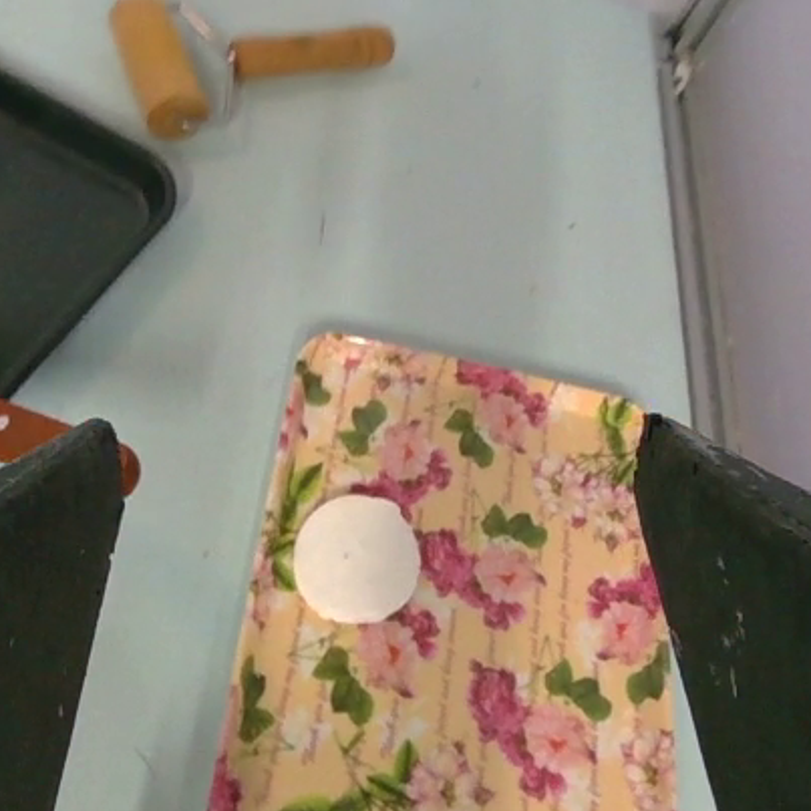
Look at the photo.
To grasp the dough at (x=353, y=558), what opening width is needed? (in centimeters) 6.5 cm
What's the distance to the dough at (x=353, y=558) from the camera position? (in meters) 0.433 m
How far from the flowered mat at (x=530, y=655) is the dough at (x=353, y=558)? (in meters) 0.102 m
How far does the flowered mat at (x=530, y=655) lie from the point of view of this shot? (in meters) 0.434 m
